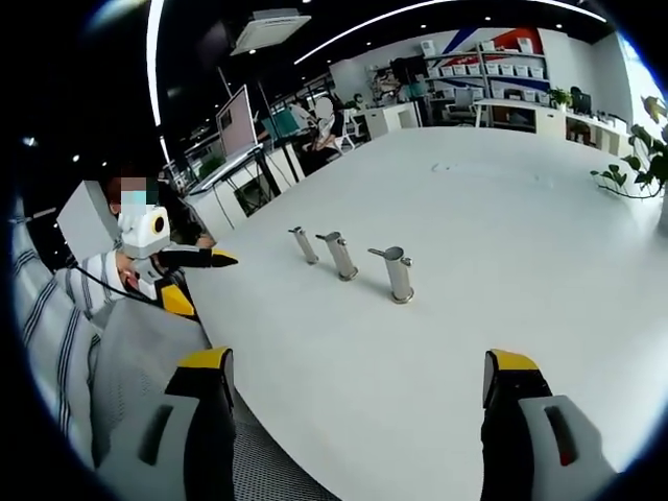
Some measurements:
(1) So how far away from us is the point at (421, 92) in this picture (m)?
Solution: The camera is 3.115 meters from the point at (421, 92).
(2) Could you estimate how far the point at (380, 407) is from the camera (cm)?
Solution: About 15.7 centimeters from the camera.
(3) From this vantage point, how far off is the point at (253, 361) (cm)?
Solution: Close to 23.1 centimeters.
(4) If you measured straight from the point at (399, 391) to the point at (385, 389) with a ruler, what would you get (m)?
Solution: approx 0.013 meters
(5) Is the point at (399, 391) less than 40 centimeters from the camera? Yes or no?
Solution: yes
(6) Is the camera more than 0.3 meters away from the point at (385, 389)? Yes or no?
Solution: no
